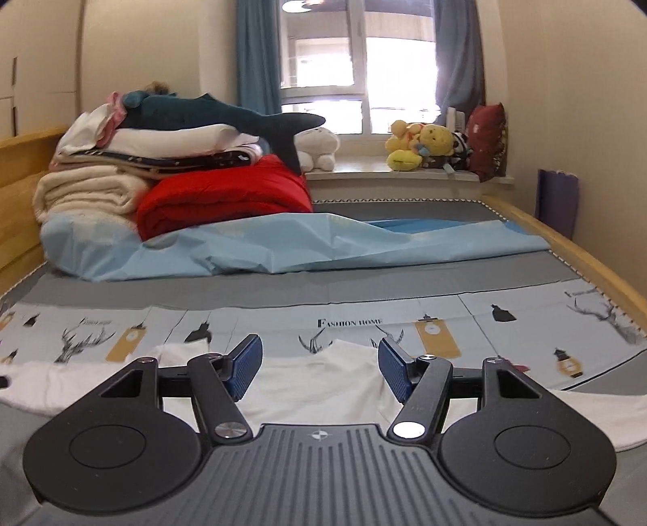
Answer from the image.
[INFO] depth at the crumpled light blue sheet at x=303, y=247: 804 millimeters
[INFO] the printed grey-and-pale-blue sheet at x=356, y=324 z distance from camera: 586 millimeters
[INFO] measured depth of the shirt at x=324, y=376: 462 millimeters
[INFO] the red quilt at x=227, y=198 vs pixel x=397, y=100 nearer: the red quilt at x=227, y=198
